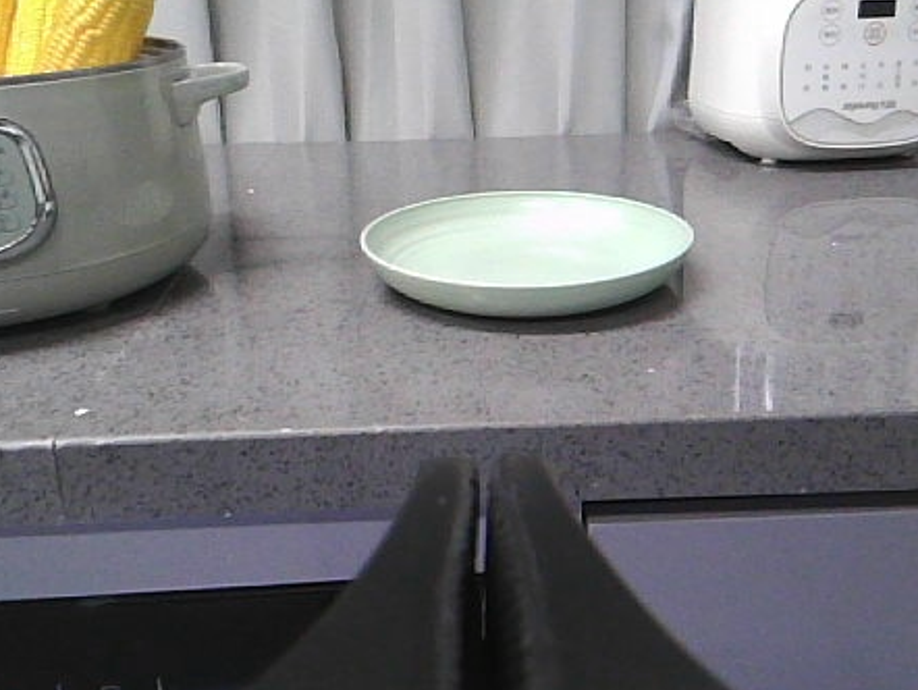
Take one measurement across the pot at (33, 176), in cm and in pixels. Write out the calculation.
Real size: about 12.1 cm
Opposite edges: (30, 77), (38, 316)
Size in pixels = sqrt((38 - 30)^2 + (316 - 77)^2) = 239 px
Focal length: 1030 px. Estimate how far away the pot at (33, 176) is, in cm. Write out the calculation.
Distance from the camera = focal length * real size / size in pixels = 1030 * 12.1 / 239 = 52.1 cm
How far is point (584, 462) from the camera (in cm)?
44.7
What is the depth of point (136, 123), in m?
0.546
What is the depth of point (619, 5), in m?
1.006
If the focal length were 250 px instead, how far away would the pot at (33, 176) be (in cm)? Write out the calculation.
Distance from the camera = focal length * real size / size in pixels = 250 * 12.1 / 239 = 12.7 cm
